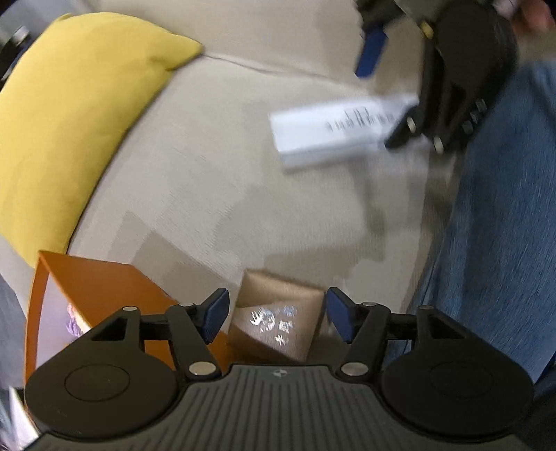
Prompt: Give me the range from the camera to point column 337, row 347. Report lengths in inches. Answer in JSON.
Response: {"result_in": 7.0}

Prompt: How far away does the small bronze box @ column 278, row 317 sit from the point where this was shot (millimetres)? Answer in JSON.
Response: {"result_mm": 163}

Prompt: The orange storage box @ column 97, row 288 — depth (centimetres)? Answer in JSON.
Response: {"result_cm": 14.5}

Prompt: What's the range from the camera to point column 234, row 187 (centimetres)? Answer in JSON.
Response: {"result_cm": 23.0}

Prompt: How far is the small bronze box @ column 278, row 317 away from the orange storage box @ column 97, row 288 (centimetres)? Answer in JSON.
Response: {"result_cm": 12.8}

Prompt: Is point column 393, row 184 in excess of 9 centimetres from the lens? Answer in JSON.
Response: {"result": true}

